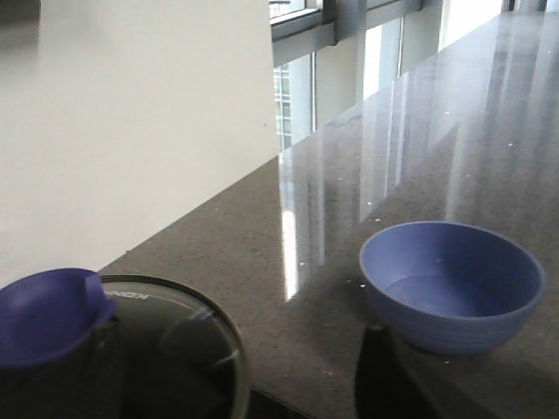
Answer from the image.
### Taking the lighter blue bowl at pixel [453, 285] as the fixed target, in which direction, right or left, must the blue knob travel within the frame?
Right.

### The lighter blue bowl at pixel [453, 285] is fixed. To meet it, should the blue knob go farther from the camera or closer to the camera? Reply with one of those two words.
Farther.

